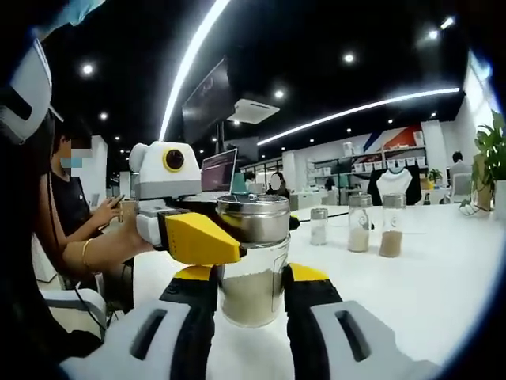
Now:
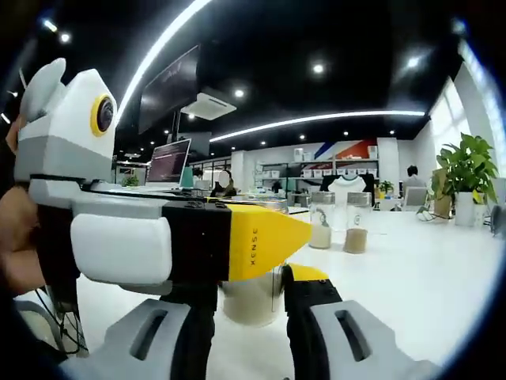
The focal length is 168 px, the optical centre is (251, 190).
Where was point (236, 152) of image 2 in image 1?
[286, 152]
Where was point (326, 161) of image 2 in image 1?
[375, 153]
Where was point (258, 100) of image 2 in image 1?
[299, 99]
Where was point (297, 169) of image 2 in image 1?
[348, 164]
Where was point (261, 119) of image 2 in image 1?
[305, 117]
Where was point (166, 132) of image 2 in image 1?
[214, 140]
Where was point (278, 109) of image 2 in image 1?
[320, 105]
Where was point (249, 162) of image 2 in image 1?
[300, 161]
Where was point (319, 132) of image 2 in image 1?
[364, 123]
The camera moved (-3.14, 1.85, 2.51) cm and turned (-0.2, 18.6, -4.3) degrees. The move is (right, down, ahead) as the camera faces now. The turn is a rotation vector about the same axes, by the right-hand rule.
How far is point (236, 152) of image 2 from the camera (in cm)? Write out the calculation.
Match in image 1: (286, 152)
Lens distortion: small
Without the rotation = (286, 152) rotated by (0.2, -18.6, 4.3) degrees = (234, 153)
Disparity in x = 234 - 236 = -2 px, too small to triangulate
Depth ≈ 590.3 cm
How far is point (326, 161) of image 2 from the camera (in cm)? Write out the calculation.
Match in image 1: (375, 153)
Lens distortion: too large to triangulate
Depth ≈ 485.7 cm
